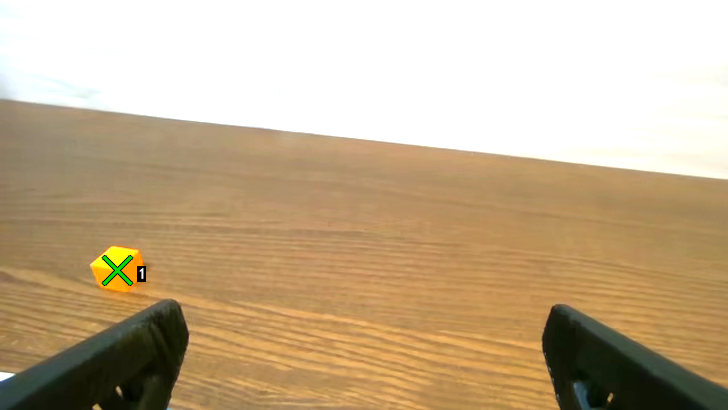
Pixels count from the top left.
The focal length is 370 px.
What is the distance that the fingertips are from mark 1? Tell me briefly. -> Around 295 mm, I'd say.
